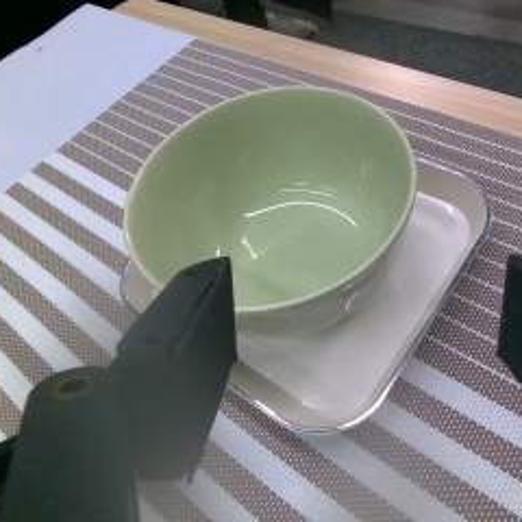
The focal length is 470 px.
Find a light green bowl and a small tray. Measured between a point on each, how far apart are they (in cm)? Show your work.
Light green bowl: pixel (272, 188), depth ≈ 25.0 cm
Small tray: pixel (316, 379), depth ≈ 21.2 cm
Offset across the image ≈ 9.5 cm
Depth offset = 25.0 - 21.2 = 3.8 cm
Total distance = √(offset across the image² + depth offset²) = √(9.5² + 3.8²) = 10.2 cm
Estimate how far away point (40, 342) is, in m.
0.250
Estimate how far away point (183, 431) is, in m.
0.073
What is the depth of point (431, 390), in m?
0.203
